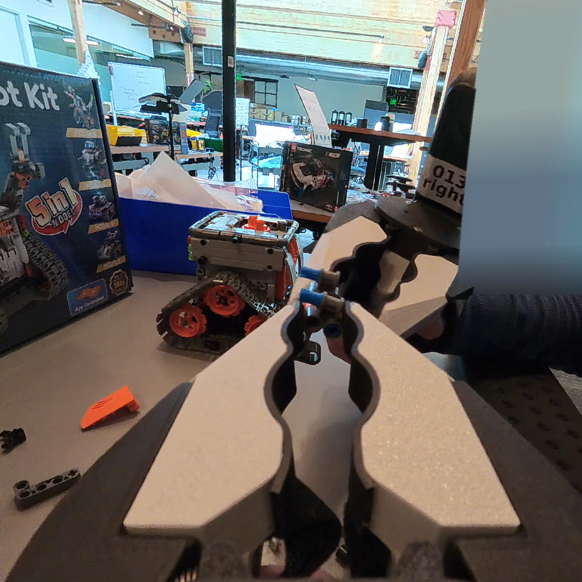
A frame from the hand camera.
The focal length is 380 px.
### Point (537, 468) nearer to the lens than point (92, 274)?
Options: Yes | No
Yes

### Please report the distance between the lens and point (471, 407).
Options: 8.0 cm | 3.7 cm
8.0 cm

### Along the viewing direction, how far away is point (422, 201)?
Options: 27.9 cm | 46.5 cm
27.9 cm

